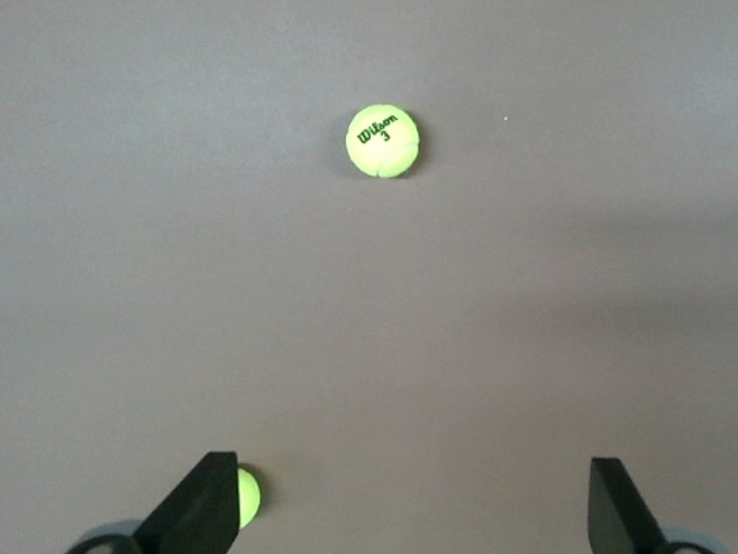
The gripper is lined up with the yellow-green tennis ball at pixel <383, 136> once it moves 5 cm to the left and 15 cm up.
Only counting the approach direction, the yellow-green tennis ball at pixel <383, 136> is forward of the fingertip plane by 39 cm.
